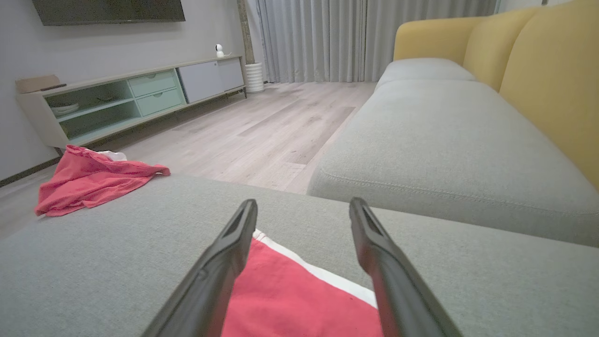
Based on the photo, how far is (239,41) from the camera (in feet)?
10.318

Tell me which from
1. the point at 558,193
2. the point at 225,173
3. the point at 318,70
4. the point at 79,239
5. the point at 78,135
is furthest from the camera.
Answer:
the point at 318,70

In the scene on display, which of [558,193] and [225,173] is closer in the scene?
[558,193]

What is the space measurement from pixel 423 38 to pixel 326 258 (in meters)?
2.656

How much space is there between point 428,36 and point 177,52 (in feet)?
8.215

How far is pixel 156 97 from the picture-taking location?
192.7 cm

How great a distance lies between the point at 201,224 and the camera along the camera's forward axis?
33.3 centimetres

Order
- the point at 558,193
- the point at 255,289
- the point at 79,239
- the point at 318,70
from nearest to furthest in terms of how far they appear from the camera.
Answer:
the point at 255,289 < the point at 79,239 < the point at 558,193 < the point at 318,70

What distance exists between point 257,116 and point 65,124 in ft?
4.799

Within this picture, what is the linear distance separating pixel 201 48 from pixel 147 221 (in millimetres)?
2958

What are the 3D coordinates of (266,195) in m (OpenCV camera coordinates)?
(-0.061, 0.015, 0.410)

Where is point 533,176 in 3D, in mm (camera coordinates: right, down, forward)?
(435, -22, 412)

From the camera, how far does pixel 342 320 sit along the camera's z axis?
0.524 feet

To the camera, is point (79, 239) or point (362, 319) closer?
point (362, 319)

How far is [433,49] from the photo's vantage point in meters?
2.126

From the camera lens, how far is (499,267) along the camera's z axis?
9.44 inches

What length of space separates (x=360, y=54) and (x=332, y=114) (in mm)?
1711

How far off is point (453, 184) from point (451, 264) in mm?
241

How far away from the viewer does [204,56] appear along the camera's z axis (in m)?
2.678

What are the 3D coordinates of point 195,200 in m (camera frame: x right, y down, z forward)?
(-0.183, 0.022, 0.403)

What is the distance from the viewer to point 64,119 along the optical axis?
142.2 centimetres

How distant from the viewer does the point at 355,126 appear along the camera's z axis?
708mm

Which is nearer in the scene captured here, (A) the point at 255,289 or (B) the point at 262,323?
(B) the point at 262,323
